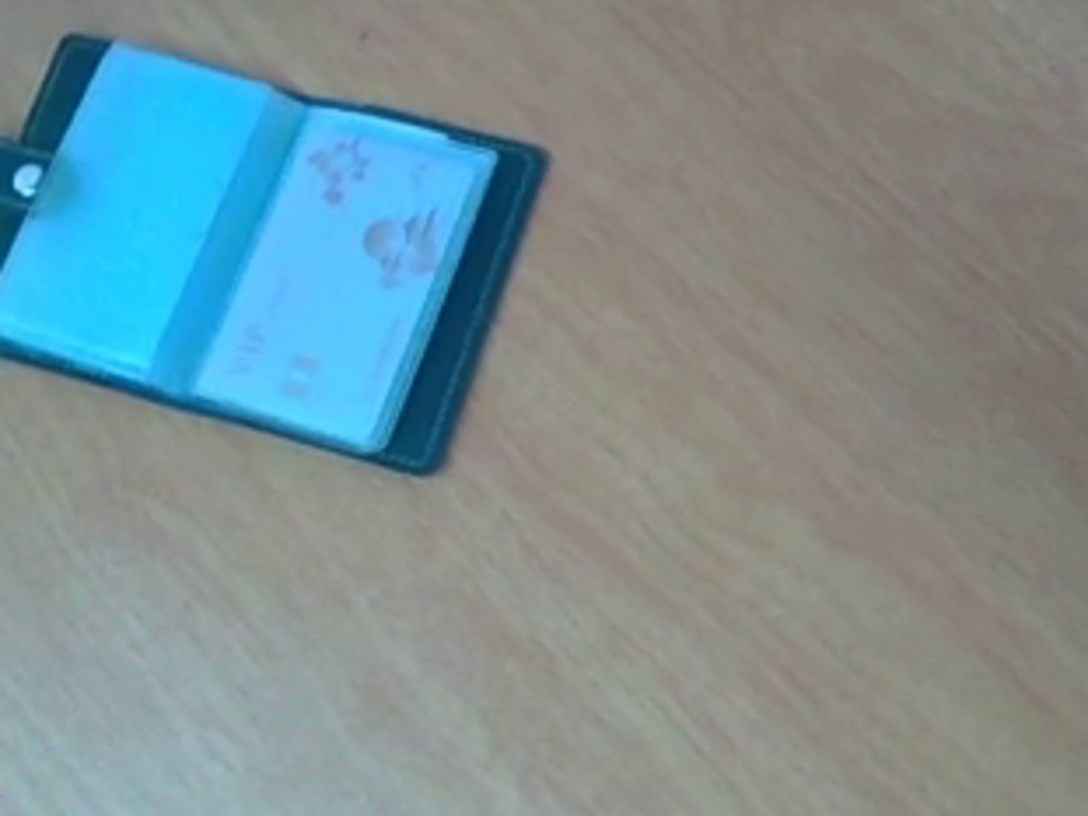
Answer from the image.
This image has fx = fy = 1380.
camera-to-pale credit card distance ... 38.6 cm.
the pale credit card real-world length ... 9.4 cm.
the navy-blue bifold card holder depth value ... 39.8 cm.
